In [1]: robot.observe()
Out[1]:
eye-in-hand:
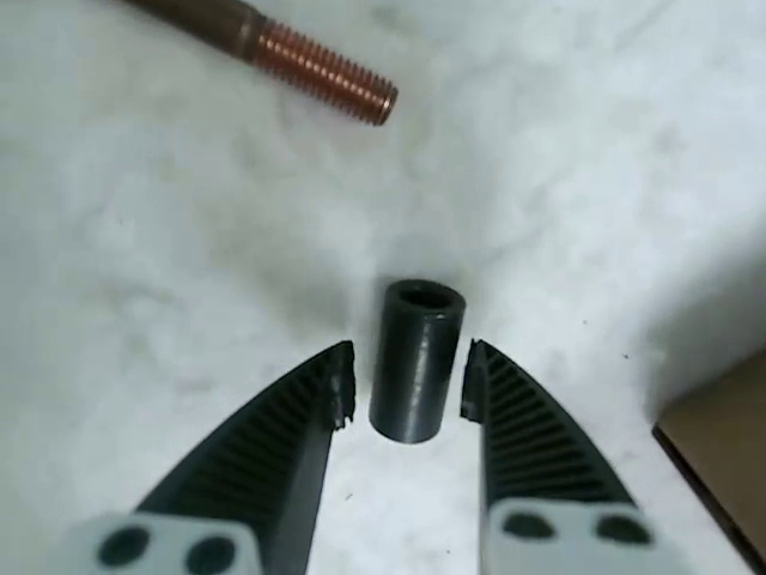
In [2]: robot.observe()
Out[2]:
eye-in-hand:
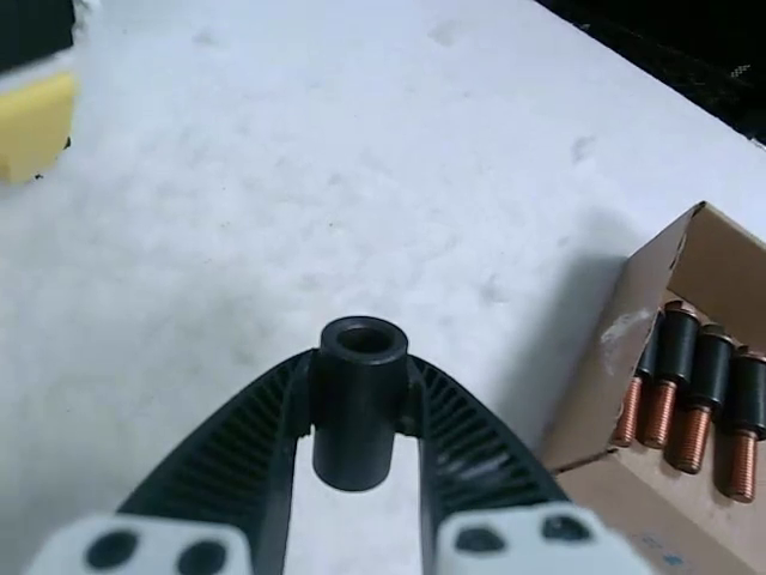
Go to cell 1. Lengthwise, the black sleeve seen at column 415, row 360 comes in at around 1.5 in.
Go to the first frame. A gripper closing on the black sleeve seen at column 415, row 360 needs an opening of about 0.7 in.
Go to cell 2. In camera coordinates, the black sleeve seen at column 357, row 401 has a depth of 4.6 in.
